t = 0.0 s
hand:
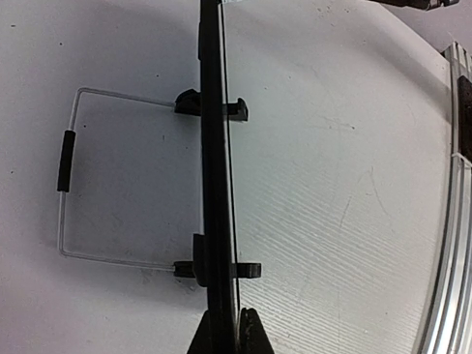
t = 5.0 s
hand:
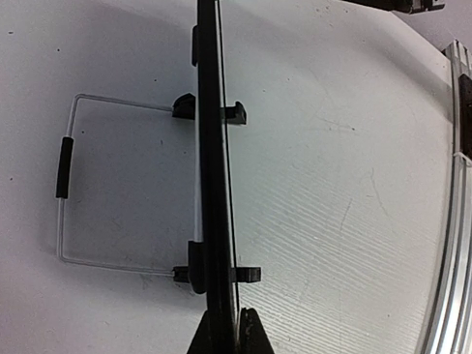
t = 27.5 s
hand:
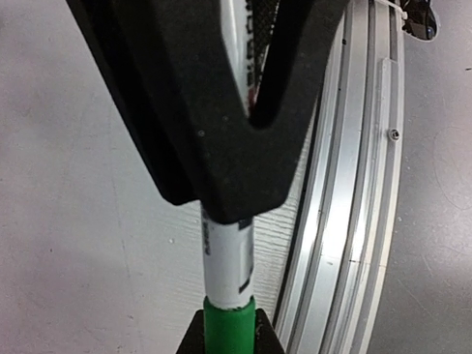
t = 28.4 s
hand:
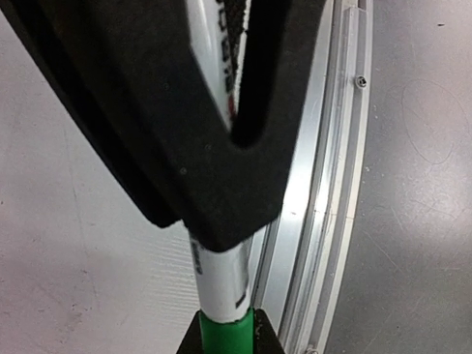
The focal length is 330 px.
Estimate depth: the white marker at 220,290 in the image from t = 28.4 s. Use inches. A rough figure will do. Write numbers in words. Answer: Two inches.
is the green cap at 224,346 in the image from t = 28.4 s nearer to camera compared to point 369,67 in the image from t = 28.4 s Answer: Yes.
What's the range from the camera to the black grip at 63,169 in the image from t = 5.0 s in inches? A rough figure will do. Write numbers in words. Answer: Ten inches.
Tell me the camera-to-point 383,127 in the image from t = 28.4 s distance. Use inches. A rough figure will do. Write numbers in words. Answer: Eleven inches.
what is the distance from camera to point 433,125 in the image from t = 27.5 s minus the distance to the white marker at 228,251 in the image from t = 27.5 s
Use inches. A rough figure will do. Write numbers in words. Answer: Ten inches.
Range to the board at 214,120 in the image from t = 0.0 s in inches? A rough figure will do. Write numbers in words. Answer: Three inches.
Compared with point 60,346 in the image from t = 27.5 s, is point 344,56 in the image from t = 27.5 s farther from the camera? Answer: Yes.
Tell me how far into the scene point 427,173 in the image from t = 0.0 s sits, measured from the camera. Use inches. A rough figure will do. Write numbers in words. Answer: Sixteen inches.
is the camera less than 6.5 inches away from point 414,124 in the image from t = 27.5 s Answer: No.
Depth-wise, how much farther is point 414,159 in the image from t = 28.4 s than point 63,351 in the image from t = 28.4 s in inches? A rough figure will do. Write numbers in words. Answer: Four inches.
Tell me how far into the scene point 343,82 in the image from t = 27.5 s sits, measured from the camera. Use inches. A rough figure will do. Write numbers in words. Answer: Eleven inches.
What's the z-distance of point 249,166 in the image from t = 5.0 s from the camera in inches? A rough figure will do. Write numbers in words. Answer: Thirteen inches.
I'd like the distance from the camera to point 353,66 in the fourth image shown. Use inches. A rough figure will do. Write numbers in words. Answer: Eleven inches.
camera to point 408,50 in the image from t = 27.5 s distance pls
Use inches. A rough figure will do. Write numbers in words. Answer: Twelve inches.
